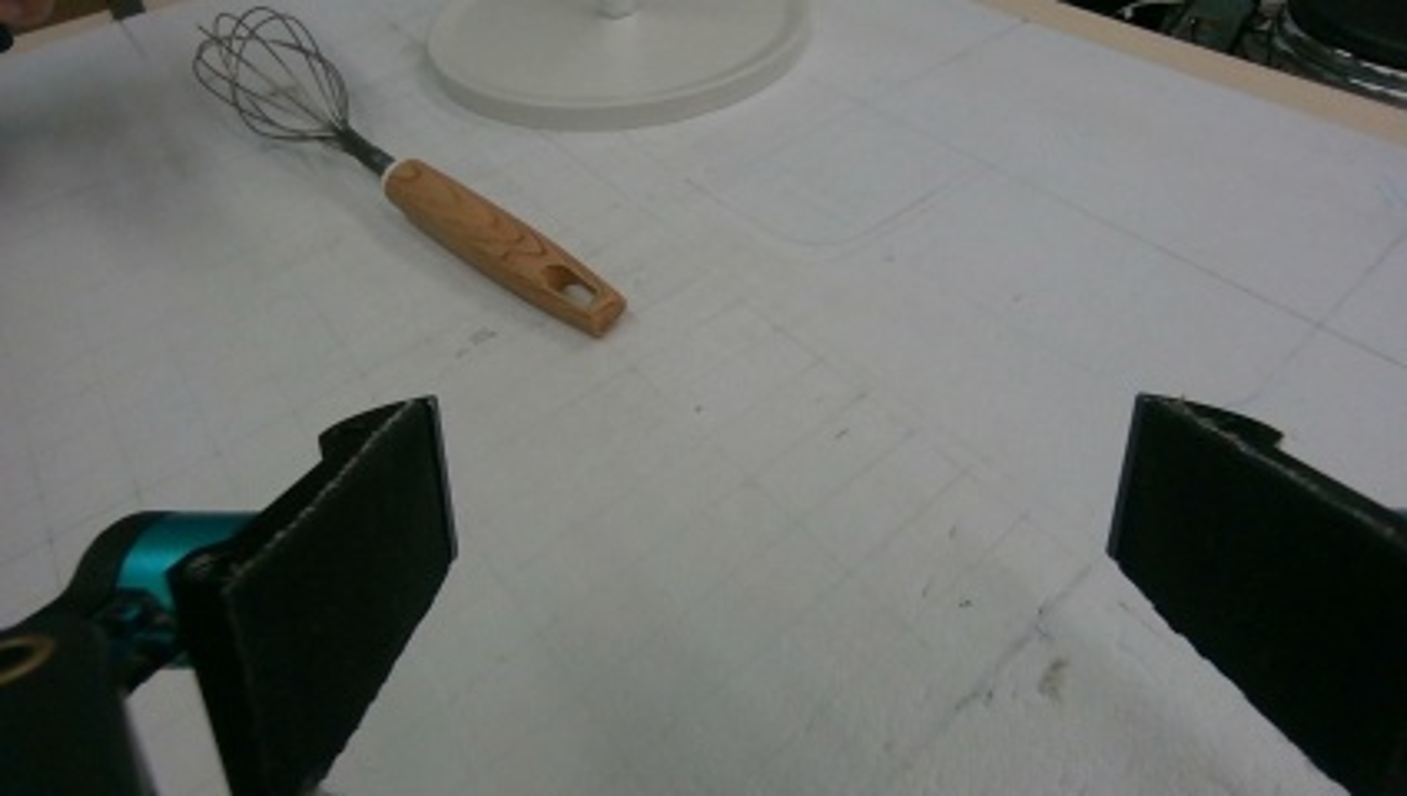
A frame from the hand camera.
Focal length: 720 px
[request] Determine the vector, in cm, from the camera's origin to the whisk, with components along x right, y down, z forward.
[reply] (-24.3, -18.2, 40.0)
[request] so where's the wooden handle relative to the camera? x, y, z please, in cm, axes x right, y down, z forward.
[reply] (-9.1, -6.7, 26.7)
